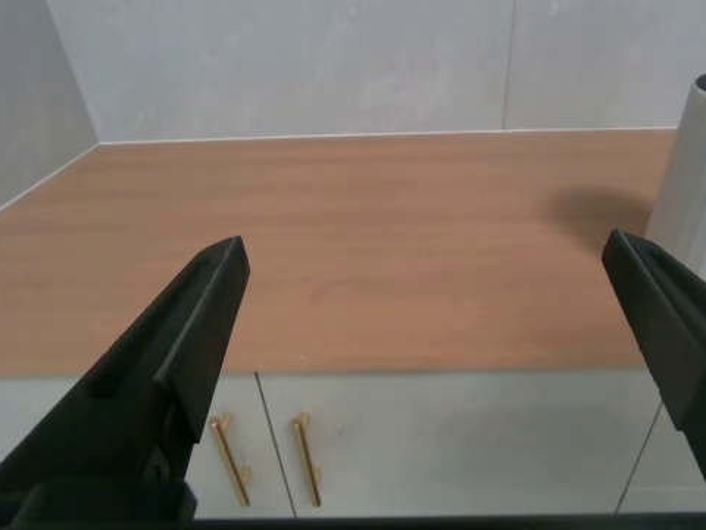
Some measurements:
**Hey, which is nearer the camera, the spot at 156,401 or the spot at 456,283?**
spot at 156,401

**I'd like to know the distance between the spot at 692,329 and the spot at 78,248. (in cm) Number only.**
61.5

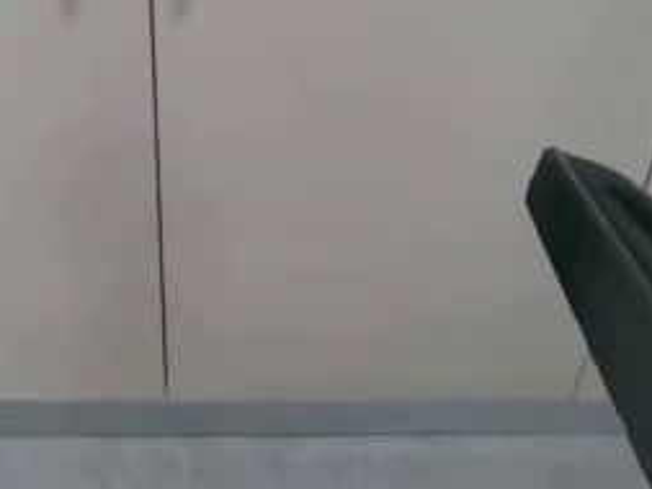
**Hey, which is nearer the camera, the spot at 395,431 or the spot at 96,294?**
spot at 96,294

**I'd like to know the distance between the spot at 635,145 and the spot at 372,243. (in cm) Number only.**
22.0

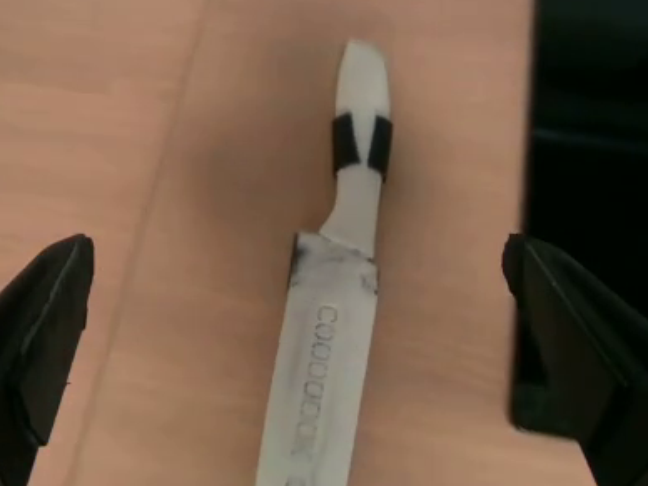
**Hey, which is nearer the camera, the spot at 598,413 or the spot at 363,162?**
spot at 598,413

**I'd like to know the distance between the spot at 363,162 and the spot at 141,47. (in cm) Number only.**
15.5

